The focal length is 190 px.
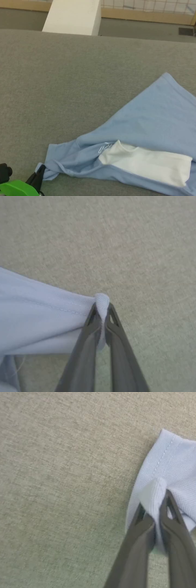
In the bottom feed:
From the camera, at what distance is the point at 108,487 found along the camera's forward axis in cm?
13.7

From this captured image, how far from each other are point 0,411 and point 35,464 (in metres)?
0.040

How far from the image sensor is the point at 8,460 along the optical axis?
132 mm

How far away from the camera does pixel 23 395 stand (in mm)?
138

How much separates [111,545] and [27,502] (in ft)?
0.196

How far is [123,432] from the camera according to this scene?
143 mm

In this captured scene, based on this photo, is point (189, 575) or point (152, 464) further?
point (152, 464)

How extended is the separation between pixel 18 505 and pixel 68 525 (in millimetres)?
31

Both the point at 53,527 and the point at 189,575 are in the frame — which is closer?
the point at 189,575

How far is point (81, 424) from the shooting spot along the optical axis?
14.0 centimetres

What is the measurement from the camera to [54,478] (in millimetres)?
134

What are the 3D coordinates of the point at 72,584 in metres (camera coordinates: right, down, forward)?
(-0.016, 0.060, 0.130)

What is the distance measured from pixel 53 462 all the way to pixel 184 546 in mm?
100

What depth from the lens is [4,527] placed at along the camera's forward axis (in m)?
0.128

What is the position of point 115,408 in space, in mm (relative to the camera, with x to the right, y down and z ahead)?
(13, -64, 146)

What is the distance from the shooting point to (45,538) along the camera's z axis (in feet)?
0.427

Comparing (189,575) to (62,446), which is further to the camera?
(62,446)

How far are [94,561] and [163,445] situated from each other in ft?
0.325

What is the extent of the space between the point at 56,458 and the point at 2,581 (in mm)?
79

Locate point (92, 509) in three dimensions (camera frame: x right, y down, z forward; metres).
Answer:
(-0.004, 0.013, 0.134)

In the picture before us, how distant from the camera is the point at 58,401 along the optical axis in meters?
0.141
